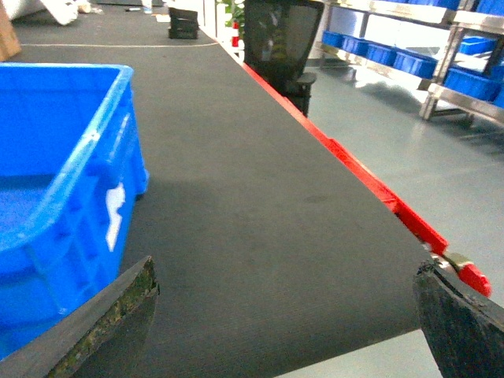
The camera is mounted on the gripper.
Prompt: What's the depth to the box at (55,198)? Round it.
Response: 0.20 m

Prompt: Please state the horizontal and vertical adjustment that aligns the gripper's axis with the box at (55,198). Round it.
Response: 0.14 m left, 0.03 m down

